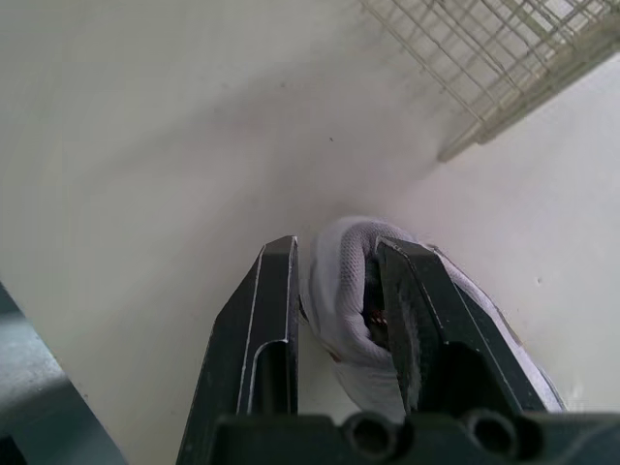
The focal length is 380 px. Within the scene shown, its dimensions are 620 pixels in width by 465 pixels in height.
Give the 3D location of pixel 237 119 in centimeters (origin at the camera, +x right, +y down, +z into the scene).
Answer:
(-3.5, -5.3, 18.2)

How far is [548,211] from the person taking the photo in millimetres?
190

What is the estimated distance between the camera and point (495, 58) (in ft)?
0.655

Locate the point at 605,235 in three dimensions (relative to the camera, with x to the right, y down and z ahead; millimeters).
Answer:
(150, 3, 191)

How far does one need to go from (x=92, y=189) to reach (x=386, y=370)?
14.7 cm

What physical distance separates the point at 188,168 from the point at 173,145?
1.3cm

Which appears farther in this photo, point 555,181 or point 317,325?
point 555,181

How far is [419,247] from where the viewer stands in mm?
85

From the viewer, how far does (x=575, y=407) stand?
17.5 centimetres

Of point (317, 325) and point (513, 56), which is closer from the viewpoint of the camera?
point (317, 325)

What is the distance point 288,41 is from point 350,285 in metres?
0.148

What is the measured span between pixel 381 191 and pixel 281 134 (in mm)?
55

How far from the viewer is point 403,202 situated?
0.601ft

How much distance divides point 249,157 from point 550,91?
0.399 ft

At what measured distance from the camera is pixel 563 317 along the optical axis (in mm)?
182

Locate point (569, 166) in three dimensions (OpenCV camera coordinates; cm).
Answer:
(13.4, -3.3, 19.6)

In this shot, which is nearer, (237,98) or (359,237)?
(359,237)

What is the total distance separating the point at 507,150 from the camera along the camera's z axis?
19.4 cm

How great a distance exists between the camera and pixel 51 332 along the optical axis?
158 millimetres

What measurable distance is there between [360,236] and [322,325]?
2.6 cm

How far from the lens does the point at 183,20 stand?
0.188 meters
